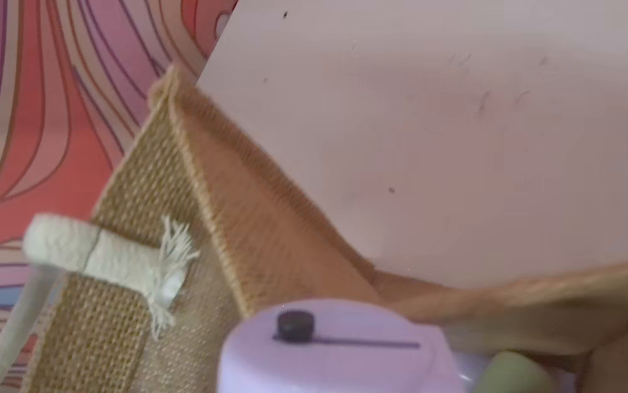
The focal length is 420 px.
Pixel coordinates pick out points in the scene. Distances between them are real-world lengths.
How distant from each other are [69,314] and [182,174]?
56mm

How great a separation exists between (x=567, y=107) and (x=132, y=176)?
31.3 cm

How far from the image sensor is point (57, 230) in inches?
5.12

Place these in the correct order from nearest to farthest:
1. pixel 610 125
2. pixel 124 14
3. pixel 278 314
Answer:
pixel 278 314 < pixel 610 125 < pixel 124 14

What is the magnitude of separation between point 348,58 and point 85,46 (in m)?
0.27

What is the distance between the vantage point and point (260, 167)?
6.77 inches

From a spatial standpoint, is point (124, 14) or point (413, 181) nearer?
point (413, 181)

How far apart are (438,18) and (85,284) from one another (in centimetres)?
36.9

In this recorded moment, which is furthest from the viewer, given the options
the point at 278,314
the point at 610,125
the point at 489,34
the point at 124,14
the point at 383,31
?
the point at 124,14

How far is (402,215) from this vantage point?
348mm

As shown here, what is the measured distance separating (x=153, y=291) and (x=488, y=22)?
1.160ft

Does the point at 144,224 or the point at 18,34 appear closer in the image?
the point at 144,224

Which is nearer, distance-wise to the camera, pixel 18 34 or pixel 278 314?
pixel 278 314

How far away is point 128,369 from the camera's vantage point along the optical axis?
0.14 m

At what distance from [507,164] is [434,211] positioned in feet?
0.21

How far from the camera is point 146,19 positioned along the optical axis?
519 millimetres

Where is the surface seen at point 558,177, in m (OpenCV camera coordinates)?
(0.177, -0.011, 0.307)

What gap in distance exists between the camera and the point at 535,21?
14.28 inches

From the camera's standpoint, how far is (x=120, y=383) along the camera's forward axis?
5.60 inches

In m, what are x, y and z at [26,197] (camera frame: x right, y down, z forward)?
(-0.299, 0.005, 0.457)

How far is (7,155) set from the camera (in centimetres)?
44.0

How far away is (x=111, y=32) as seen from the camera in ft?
1.61

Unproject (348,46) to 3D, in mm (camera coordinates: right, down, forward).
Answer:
(35, -131, 439)
